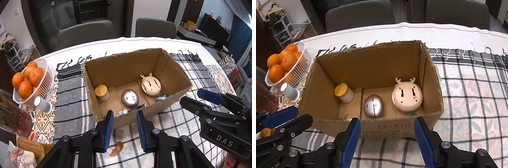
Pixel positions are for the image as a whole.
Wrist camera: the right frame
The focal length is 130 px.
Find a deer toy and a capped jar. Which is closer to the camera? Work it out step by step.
Deer toy: at (407, 98), depth ≈ 28.3 cm
Capped jar: at (344, 92), depth ≈ 31.2 cm
Compare the depths: 28.3 < 31.2
Closer: deer toy
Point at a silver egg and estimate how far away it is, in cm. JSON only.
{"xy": [373, 106], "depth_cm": 30.0}
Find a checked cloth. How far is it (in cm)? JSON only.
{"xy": [479, 102], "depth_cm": 29.1}
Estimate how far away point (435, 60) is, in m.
0.39
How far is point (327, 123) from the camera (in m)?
0.18
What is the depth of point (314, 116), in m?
0.23
